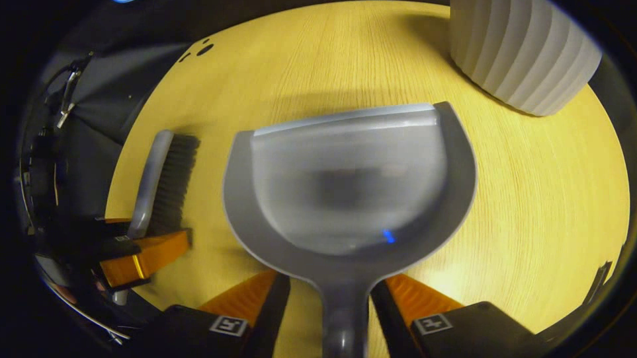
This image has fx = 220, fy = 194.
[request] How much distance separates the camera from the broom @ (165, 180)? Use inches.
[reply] 8.6 inches.
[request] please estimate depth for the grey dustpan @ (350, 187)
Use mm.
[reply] It's roughly 172 millimeters from the lens.
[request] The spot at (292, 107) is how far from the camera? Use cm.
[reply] Around 23.0 centimeters.
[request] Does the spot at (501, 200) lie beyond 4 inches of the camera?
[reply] Yes.
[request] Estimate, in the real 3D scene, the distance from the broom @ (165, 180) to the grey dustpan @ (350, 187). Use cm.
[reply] Best guess: 22.5 centimeters.
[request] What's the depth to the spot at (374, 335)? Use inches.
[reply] Somewhere near 4.9 inches.
